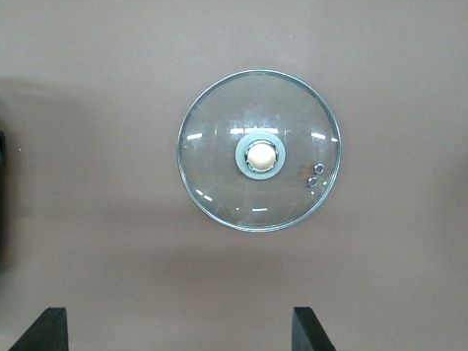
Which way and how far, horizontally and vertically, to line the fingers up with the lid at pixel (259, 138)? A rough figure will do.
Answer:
86 mm right, then 76 mm up.
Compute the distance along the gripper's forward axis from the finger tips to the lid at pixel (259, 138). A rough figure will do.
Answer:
379 mm.
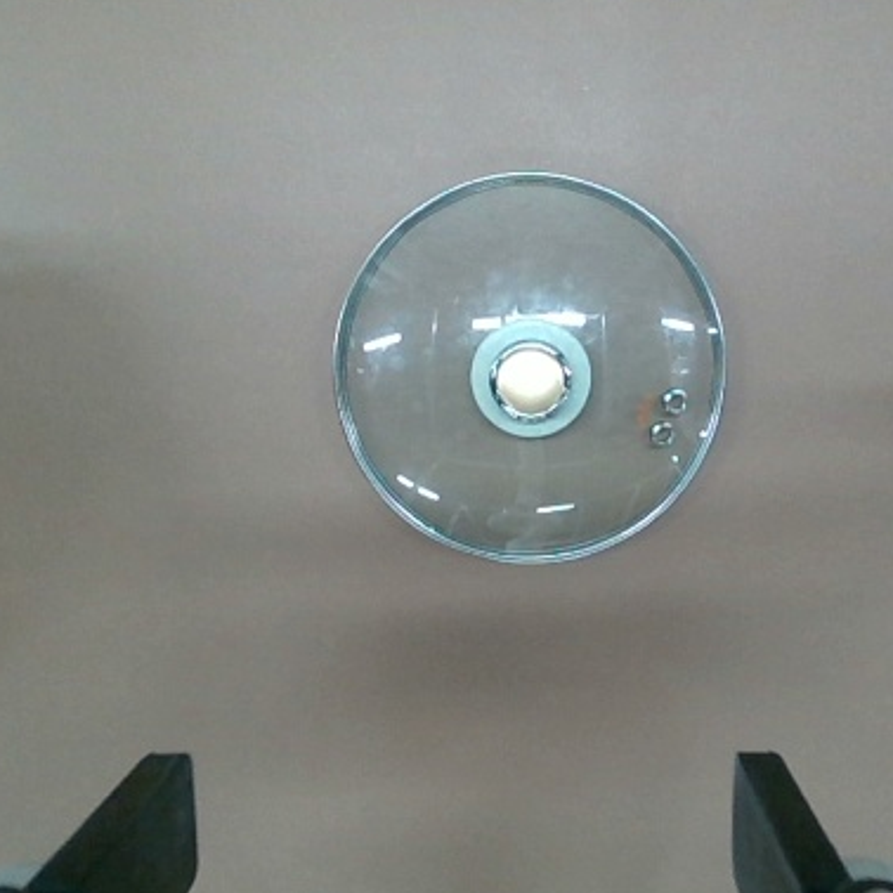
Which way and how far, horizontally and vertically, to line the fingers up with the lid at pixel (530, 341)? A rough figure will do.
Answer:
13 mm right, then 80 mm up.
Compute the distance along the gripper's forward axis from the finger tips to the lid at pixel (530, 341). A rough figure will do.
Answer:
371 mm.
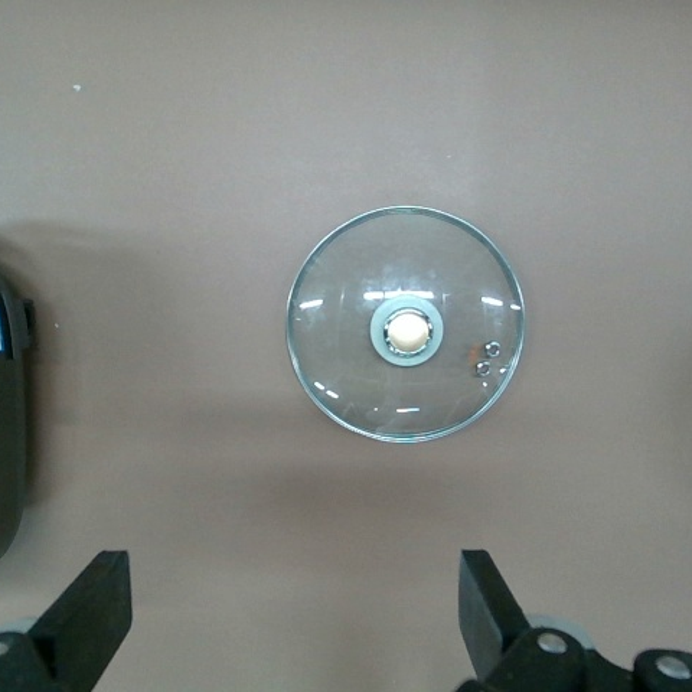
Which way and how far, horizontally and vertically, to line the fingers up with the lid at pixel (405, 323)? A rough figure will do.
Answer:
78 mm right, then 57 mm up.
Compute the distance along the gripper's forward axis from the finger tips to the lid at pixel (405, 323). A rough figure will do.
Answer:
360 mm.
